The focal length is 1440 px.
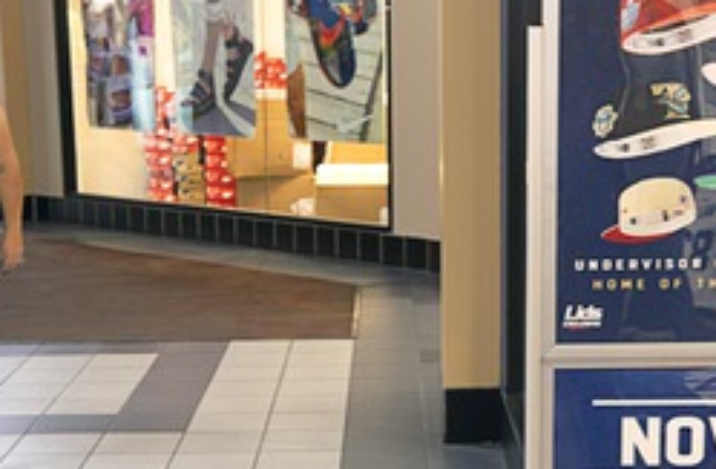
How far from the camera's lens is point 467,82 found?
5.01 m

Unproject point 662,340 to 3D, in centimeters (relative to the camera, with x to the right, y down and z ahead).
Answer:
(52, 18, 244)

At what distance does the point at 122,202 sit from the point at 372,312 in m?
4.11

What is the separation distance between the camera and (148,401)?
5.90m

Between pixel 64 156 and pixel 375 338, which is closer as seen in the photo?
pixel 375 338

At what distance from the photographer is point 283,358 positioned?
668cm

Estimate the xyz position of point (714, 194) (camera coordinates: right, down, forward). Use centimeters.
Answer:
(59, -7, 239)

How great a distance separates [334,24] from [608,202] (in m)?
7.30

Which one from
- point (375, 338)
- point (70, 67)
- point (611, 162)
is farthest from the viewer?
point (70, 67)

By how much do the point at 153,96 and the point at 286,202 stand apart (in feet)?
5.05

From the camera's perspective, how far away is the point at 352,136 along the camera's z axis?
31.3 feet

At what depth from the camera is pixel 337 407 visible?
575 centimetres

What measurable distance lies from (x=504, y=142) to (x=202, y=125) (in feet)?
19.0

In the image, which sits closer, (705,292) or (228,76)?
(705,292)

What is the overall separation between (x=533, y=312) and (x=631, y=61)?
1.46ft

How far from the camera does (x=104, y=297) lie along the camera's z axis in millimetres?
8382

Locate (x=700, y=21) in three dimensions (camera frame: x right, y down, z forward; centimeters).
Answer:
(56, -34, 236)

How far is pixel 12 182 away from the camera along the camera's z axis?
15.5 ft

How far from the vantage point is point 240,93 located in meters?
10.3

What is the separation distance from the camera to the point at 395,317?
759cm

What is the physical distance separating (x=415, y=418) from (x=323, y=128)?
445 centimetres

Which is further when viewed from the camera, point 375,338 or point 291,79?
point 291,79

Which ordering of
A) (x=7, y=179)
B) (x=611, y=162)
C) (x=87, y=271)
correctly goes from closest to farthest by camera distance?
1. (x=611, y=162)
2. (x=7, y=179)
3. (x=87, y=271)
